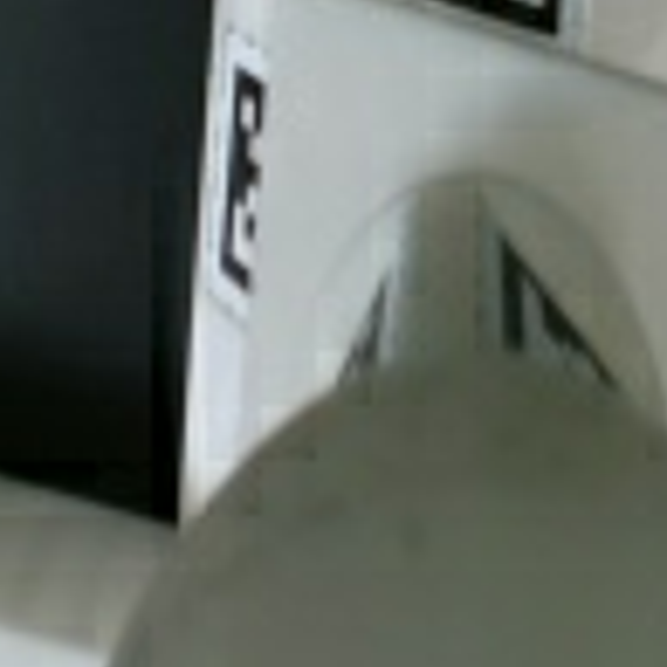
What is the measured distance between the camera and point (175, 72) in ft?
0.620

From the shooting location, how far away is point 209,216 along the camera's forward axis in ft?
0.606

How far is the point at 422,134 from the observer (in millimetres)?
125

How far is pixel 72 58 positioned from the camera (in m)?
0.190

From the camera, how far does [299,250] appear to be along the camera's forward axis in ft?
0.422

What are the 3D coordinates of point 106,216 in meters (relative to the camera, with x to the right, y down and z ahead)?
(-0.040, -0.012, 0.194)

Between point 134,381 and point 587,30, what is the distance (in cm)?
8.9

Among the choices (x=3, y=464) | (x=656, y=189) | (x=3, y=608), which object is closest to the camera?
(x=656, y=189)

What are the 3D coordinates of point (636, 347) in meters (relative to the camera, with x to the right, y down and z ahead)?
(0.035, 0.001, 0.125)

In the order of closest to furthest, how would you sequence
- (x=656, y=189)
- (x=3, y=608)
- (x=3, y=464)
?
(x=656, y=189) → (x=3, y=608) → (x=3, y=464)

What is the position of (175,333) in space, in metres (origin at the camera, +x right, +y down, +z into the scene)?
(-0.029, 0.000, 0.197)

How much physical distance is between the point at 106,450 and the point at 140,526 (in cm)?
1.0

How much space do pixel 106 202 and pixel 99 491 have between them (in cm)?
3.1

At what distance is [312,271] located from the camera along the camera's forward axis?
0.129 m

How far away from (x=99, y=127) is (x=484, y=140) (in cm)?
8.9

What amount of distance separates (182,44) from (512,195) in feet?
0.269

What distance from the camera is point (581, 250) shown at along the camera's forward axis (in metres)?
0.124

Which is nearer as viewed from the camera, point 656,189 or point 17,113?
point 656,189

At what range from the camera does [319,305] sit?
0.129 meters

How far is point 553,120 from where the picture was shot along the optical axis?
4.86 inches

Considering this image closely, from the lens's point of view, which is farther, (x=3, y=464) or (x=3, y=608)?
(x=3, y=464)
